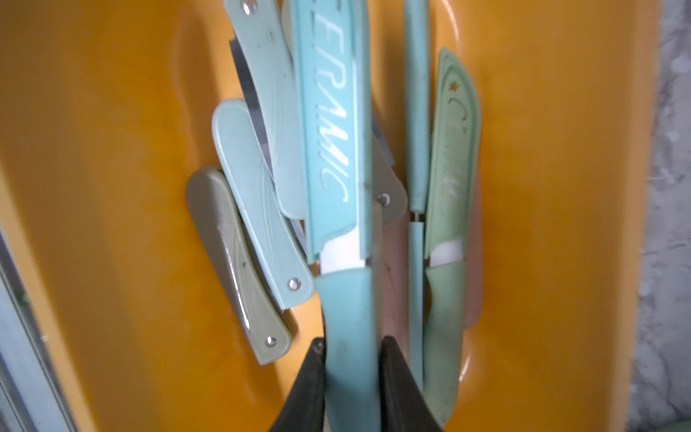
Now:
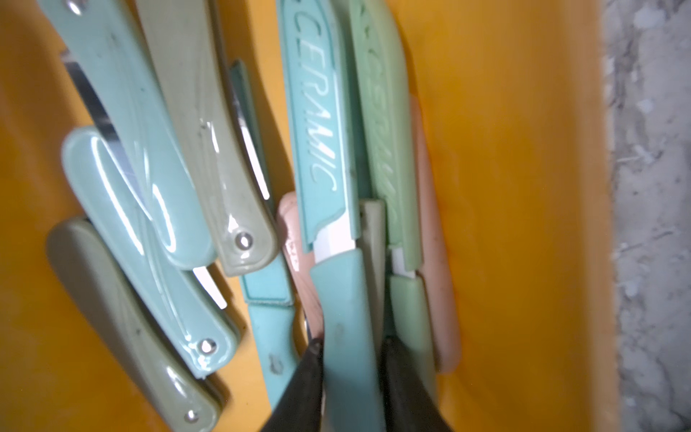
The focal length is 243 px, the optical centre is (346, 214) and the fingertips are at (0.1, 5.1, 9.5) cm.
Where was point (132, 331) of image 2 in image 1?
[239, 264]
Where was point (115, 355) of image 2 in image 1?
[221, 282]
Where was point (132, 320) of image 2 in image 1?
[240, 254]
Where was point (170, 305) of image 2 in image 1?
[271, 246]
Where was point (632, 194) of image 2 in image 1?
[654, 208]
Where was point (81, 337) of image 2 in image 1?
[202, 263]
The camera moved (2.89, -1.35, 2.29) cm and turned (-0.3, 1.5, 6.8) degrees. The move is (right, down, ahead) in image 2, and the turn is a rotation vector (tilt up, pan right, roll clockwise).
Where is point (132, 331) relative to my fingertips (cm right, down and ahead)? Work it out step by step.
Match in image 1: (239, 264)
Lens distortion: small
Corrected for the turn = (239, 264) rotated by (0.3, -1.5, -6.8) degrees = (238, 276)
Disparity in x = 238 − 132 = 106 px
Pixels from centre = 238 − 346 = -108 px
Depth = (focal length × move right − pixels from centre × move ahead) ÷ disparity = (243 × 2.89 − (-108) × 2.29) ÷ 106 = (702.27 − (-247.32)) ÷ 106 = 949.59 ÷ 106 = 9.0 cm
Right of the camera ≈ -7.9 cm
Down from the camera ≈ 4.0 cm
Offset = (right, down, depth) − fingertips = (-7.9, 4.0, 9.0) − (0.1, 5.1, 9.5) = (-8.0, -1.1, -0.5) cm
Between the fingers? no
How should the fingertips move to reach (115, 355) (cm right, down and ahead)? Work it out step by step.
Match in image 1: (221, 282)
Lens distortion: small
Corrected for the turn = (221, 282) rotated by (0.3, -1.5, -6.8) degrees = (222, 296)
Disparity in x = 222 − 115 = 107 px
Pixels from centre = 222 − 346 = -124 px
Depth = (focal length × move right − pixels from centre × move ahead) ÷ disparity = (243 × 2.89 − (-124) × 2.29) ÷ 107 = (702.27 − (-283.96)) ÷ 107 = 986.23 ÷ 107 = 9.2 cm
Right of the camera ≈ -8.8 cm
Down from the camera ≈ 5.0 cm
Offset = (right, down, depth) − fingertips = (-8.8, 5.0, 9.2) − (0.1, 5.1, 9.5) = (-8.9, -0.1, -0.3) cm
Between the fingers? no
